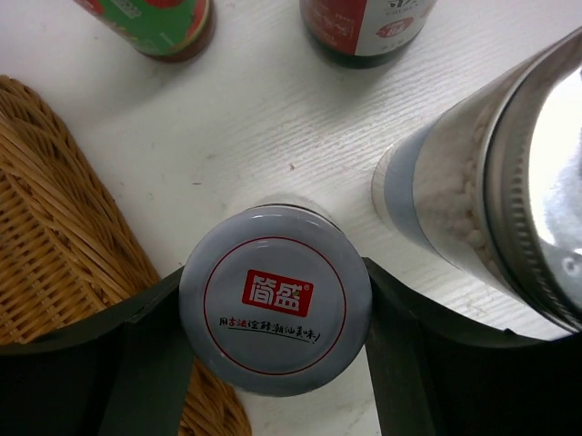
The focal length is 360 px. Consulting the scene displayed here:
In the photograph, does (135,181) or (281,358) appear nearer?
(281,358)

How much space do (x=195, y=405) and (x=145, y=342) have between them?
3.31 inches

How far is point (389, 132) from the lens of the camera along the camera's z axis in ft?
0.647

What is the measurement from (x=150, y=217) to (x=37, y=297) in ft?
0.271

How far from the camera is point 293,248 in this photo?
10.6cm

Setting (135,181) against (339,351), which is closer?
(339,351)

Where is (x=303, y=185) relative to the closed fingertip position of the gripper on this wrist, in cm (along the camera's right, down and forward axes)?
(1.1, -3.9, 5.4)

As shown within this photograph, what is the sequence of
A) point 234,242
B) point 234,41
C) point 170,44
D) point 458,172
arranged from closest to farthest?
point 458,172
point 234,242
point 170,44
point 234,41

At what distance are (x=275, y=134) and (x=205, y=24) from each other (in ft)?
0.221

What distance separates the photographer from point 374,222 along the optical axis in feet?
0.660

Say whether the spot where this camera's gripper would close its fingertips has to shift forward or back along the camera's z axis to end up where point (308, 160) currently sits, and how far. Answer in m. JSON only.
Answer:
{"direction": "forward", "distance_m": 0.052}

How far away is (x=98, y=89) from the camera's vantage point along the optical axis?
0.207 meters

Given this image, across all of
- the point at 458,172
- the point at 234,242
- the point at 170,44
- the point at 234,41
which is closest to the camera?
the point at 458,172

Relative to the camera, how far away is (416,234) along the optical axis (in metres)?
0.120

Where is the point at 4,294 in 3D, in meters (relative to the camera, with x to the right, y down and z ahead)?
(-0.173, 0.044, 0.212)

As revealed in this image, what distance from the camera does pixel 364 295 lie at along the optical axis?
0.352ft

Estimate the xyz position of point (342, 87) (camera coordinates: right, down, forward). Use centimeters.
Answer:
(2.7, -7.4, 19.7)

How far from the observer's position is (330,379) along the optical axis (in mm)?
109

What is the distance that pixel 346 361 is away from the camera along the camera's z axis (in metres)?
0.108

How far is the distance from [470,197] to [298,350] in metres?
0.067

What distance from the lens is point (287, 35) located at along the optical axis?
197mm

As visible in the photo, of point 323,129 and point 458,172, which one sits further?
point 323,129

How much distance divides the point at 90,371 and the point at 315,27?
16.2 cm

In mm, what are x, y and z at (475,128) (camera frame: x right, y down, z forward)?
(36, -18, 71)

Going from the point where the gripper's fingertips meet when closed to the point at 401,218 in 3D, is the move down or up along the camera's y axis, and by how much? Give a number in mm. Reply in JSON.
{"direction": "up", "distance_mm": 20}

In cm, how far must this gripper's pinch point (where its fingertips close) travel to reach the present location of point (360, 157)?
8.6

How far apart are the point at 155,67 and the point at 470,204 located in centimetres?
19.6
